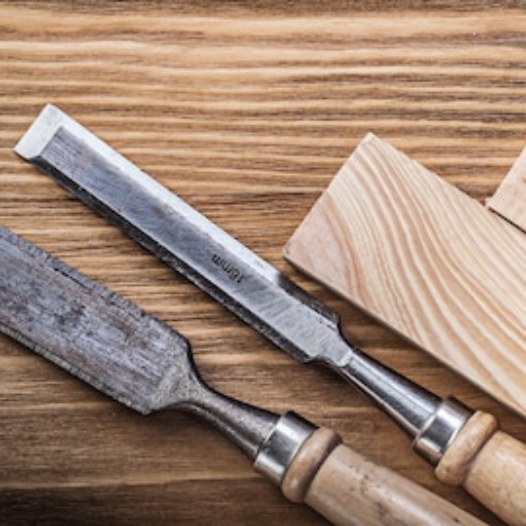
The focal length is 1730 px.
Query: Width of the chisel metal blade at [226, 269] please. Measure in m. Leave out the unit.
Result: 0.017
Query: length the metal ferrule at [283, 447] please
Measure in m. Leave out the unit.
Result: 0.020
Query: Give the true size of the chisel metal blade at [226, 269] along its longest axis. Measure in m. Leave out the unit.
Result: 0.157
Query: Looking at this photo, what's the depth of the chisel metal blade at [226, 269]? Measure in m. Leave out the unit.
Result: 0.520
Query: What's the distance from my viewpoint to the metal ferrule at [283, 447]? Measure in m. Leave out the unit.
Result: 0.503
